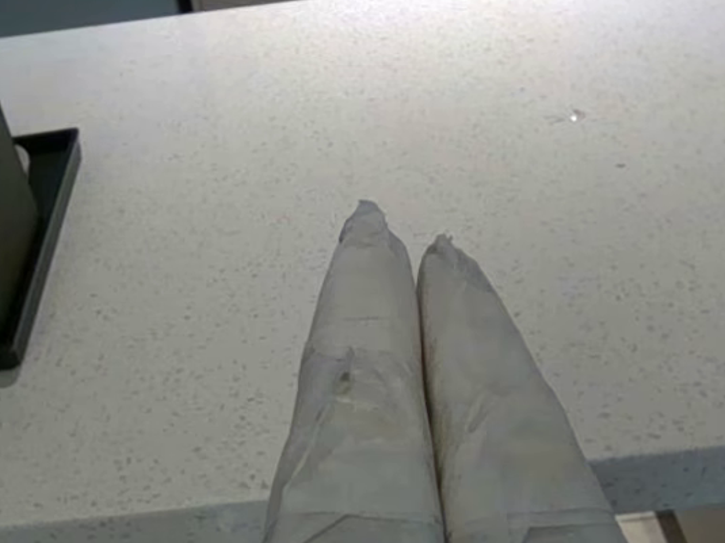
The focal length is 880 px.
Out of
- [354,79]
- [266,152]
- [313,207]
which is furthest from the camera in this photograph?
[354,79]

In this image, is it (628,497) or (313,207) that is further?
(313,207)

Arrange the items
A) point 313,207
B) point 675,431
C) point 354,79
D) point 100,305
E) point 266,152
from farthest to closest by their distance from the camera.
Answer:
1. point 354,79
2. point 266,152
3. point 313,207
4. point 100,305
5. point 675,431

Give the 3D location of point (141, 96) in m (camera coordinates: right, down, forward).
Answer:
(-0.174, -0.134, 0.681)

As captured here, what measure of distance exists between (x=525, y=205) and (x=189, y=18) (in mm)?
421

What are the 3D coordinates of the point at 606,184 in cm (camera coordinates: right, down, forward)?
(14.6, -5.1, 53.5)

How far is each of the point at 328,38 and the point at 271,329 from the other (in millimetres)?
378

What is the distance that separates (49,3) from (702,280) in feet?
6.495

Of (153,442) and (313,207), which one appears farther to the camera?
(313,207)

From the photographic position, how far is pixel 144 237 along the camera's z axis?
0.522 m

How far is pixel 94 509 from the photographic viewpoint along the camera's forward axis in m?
0.360

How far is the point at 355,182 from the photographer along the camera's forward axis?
556 millimetres

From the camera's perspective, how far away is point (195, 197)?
555mm

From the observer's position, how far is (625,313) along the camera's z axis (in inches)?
17.25

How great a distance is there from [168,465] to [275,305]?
11.6cm

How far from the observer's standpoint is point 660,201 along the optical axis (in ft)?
1.697

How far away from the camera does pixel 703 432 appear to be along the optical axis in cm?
37.5

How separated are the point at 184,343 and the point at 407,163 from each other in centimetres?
20.5

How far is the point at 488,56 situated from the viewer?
0.695 metres

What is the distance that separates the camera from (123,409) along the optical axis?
40.8cm

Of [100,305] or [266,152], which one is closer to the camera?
[100,305]

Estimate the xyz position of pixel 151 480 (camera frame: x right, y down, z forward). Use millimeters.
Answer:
(-93, 92, 371)

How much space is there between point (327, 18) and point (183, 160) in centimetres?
25.5
